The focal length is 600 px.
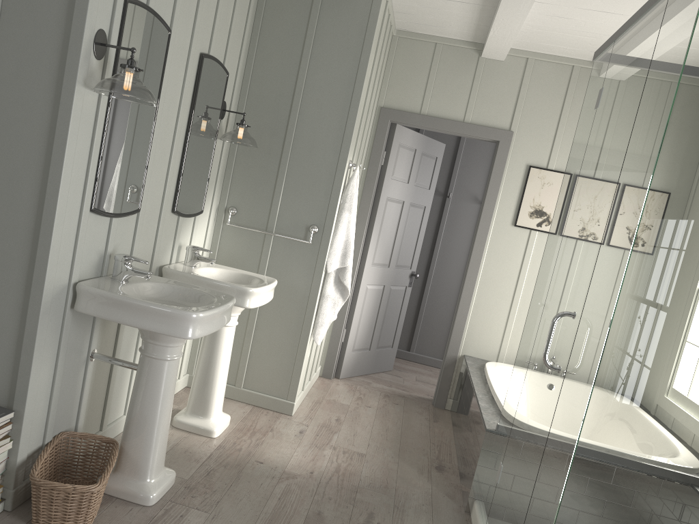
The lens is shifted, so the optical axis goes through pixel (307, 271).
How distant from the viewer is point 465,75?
14.9 ft

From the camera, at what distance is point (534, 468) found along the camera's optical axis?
2.22 metres

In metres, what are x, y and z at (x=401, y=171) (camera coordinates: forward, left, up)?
(4.90, -0.76, 0.81)

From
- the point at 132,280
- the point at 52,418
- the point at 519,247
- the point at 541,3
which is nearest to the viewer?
the point at 52,418

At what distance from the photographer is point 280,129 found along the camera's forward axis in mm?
3795

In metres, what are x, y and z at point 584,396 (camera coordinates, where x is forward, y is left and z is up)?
(1.86, -0.86, -0.38)

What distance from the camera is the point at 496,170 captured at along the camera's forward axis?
4524mm

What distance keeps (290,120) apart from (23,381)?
2.24 m

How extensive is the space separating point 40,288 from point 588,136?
7.59 ft

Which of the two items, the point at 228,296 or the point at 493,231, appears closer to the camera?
the point at 228,296

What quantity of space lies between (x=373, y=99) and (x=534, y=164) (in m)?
1.30

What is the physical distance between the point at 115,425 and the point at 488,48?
347cm

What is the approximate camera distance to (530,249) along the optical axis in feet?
14.9

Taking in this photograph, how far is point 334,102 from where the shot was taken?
3.72 m

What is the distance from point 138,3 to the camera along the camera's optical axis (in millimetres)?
2370

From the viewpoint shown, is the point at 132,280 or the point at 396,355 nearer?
the point at 132,280

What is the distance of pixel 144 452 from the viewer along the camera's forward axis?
2.59 m

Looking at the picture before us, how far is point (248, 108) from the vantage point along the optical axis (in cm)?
382

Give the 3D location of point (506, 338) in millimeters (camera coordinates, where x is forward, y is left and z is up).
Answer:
(4630, -1526, -512)

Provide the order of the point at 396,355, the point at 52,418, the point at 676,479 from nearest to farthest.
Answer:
the point at 676,479 → the point at 52,418 → the point at 396,355

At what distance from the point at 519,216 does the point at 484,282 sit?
56 cm

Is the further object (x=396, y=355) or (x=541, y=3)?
(x=396, y=355)

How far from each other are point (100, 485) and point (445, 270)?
171 inches
